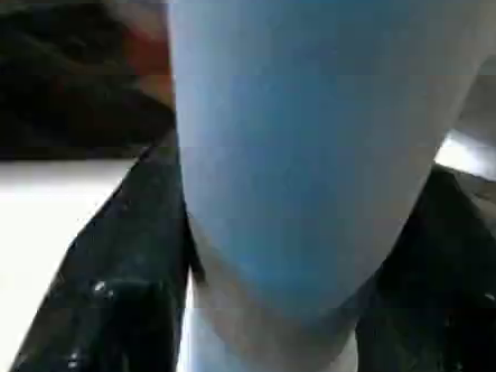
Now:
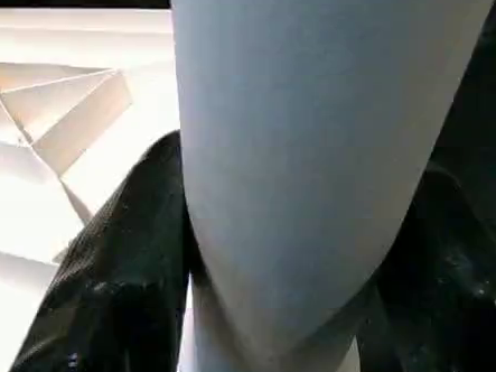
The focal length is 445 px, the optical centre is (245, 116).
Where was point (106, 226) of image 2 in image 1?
on the gripper
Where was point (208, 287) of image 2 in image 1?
on the gripper
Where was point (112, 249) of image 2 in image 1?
on the gripper
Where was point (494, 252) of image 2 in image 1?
on the gripper
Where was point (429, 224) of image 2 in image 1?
on the gripper
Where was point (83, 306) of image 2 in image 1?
on the gripper
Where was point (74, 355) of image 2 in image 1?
on the gripper
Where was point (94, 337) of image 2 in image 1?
on the gripper
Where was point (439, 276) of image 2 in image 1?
on the gripper
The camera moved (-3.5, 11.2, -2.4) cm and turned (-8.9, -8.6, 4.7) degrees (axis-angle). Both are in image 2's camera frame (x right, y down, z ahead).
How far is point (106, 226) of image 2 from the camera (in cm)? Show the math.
Match in image 1: it moves with the camera, so can't triangulate
Depth ≈ 6.6 cm
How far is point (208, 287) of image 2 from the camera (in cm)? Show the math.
Match in image 1: it moves with the camera, so can't triangulate
Depth ≈ 7.7 cm
